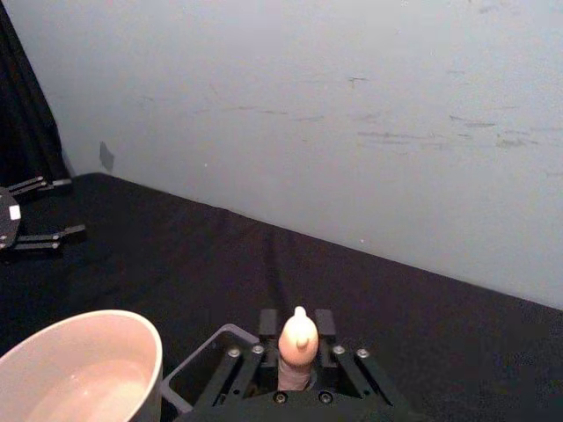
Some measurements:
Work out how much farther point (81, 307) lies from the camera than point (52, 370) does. My estimate is 142 mm.
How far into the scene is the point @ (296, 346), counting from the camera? 135 mm from the camera.
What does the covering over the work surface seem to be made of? Fabric
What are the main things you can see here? Grippers, a bowl, a dark tray, a peach-coloured object, black cloth and a wall
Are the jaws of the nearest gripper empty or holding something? They are holding a peach-coloured object with a small rounded tip.
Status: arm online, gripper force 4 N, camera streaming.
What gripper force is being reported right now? The reported gripper force is 4 N.
